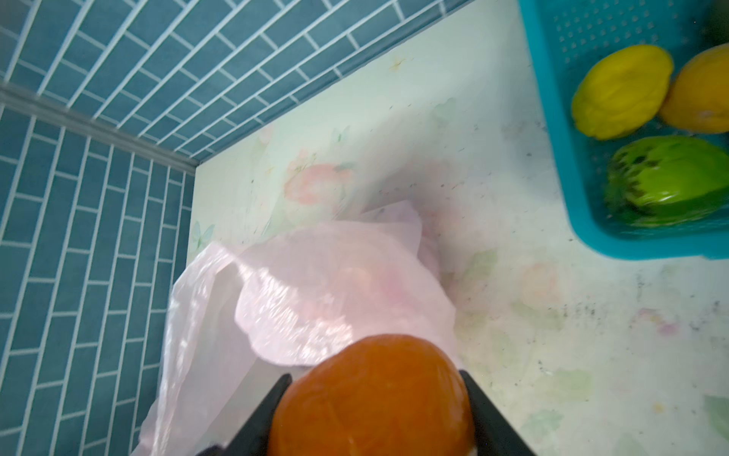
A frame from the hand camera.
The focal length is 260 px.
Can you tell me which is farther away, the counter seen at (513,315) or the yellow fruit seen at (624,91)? the counter
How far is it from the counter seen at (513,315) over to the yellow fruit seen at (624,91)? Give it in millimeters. 224 millimeters
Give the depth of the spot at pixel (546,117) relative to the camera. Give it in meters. 0.218 meters
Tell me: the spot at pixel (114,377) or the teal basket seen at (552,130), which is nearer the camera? the teal basket seen at (552,130)
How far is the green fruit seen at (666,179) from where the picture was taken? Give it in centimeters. 19.8 centimeters
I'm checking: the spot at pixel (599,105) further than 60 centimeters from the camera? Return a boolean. false
